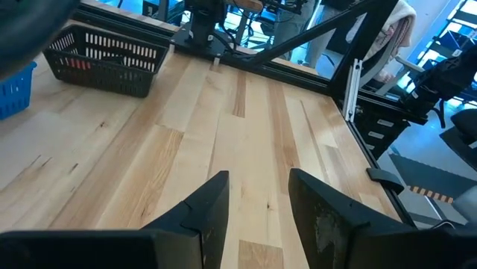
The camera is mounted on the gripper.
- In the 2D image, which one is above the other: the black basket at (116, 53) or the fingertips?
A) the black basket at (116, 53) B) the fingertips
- A) the black basket at (116, 53)
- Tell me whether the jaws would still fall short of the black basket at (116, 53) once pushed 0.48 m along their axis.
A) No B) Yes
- A) No
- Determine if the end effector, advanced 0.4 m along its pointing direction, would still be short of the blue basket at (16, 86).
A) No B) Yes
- A) No
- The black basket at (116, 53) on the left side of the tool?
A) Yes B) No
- A) Yes
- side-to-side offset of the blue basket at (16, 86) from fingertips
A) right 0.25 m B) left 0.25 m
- B) left 0.25 m
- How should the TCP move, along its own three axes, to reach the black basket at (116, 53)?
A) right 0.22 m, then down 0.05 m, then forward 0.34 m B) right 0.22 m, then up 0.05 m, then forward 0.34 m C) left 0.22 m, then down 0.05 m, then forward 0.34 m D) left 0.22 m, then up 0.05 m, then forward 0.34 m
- D) left 0.22 m, then up 0.05 m, then forward 0.34 m
